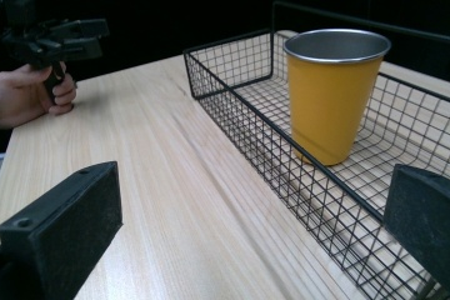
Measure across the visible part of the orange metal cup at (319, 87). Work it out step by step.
Physical size ≈ 7.1 cm
Endpoints: (288, 75), (366, 105)
Size in the image = √((366 - 288)² + (105 - 75)²) = 84 px
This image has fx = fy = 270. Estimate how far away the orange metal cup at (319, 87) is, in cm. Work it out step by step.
Depth = focal length × physical size / size in the image = 270 × 7.1 / 84 = 22.8 cm
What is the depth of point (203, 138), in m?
0.343
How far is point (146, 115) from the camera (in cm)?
40.3
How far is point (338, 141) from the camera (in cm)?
25.2
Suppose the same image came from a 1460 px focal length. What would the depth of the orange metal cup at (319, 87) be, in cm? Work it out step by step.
Depth = focal length × physical size / size in the image = 1460 × 7.1 / 84 = 123.4 cm
